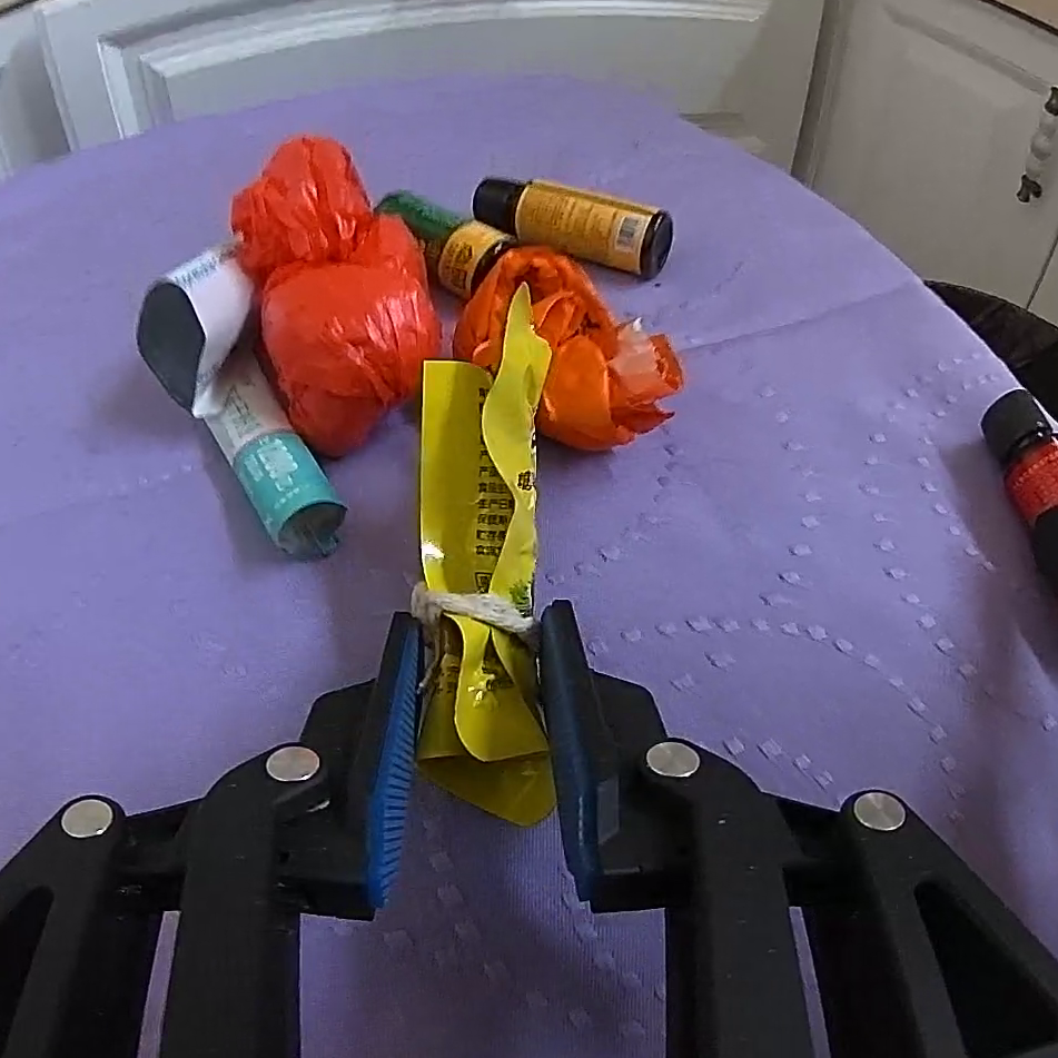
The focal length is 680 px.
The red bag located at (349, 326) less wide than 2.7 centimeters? Nope
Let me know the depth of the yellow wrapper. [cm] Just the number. 10.0
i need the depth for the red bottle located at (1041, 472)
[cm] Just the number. 13.3
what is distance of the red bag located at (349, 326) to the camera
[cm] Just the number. 14.8
